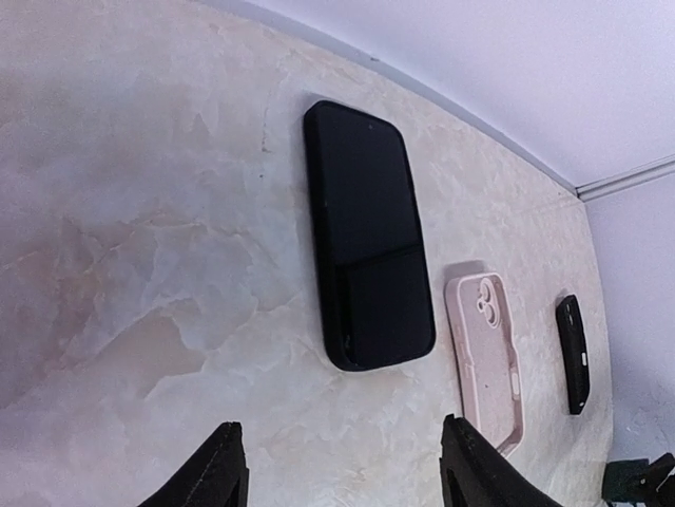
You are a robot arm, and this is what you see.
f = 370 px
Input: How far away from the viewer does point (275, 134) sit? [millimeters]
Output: 191
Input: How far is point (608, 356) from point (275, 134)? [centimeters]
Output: 72.2
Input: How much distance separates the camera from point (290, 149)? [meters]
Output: 0.195
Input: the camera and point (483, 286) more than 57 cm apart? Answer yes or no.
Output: No.
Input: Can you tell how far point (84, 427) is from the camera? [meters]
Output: 0.104
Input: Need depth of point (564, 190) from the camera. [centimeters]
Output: 55.6
